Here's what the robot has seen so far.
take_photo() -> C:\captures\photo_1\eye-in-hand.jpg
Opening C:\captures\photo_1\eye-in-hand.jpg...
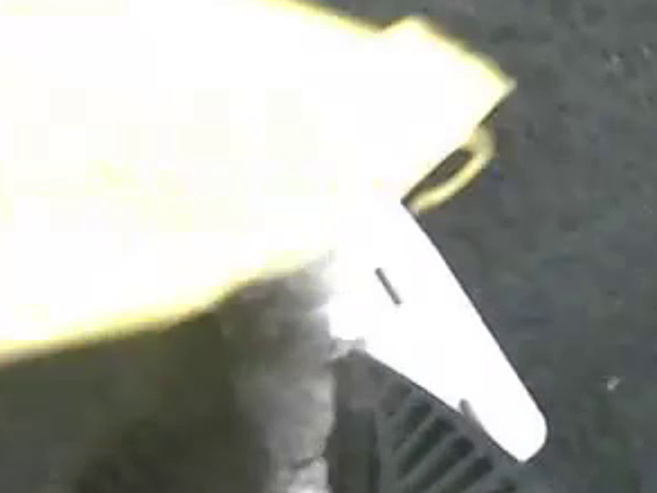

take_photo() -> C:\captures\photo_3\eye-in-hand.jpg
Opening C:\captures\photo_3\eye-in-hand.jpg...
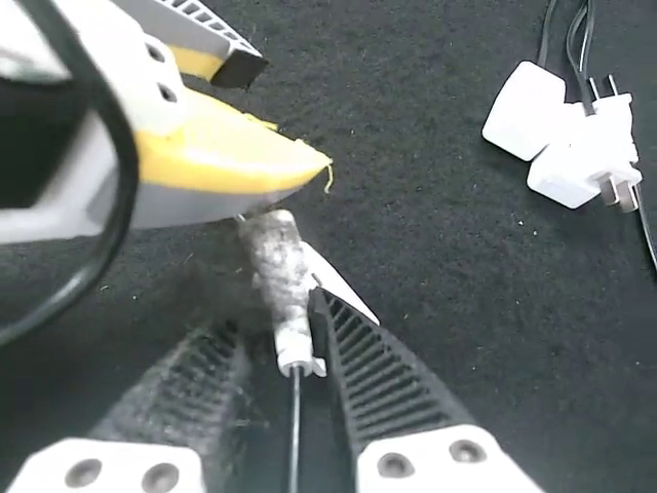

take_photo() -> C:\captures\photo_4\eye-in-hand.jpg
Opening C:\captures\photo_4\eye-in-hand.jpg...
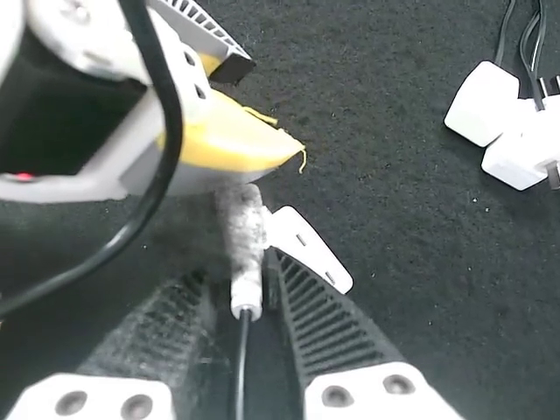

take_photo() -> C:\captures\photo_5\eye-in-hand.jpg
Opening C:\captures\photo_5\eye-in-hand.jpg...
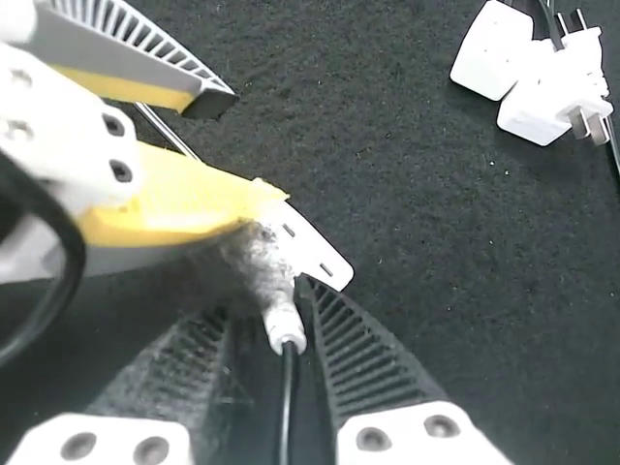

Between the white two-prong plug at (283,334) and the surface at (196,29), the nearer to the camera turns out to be the white two-prong plug at (283,334).
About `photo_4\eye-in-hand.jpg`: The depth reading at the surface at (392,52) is ten inches.
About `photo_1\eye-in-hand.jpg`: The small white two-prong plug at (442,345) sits six inches from the camera.
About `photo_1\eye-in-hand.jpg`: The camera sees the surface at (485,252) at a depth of six inches.
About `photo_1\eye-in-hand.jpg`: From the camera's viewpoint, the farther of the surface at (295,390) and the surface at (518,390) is the surface at (518,390).
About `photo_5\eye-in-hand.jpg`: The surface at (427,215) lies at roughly eight inches from the camera.
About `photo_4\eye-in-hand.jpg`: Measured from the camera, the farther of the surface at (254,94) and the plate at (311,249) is the surface at (254,94).
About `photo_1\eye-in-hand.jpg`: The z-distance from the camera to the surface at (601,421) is six inches.
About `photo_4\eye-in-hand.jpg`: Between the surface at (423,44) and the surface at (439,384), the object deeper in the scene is the surface at (423,44).
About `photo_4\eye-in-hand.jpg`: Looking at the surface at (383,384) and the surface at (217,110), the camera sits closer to the surface at (383,384).
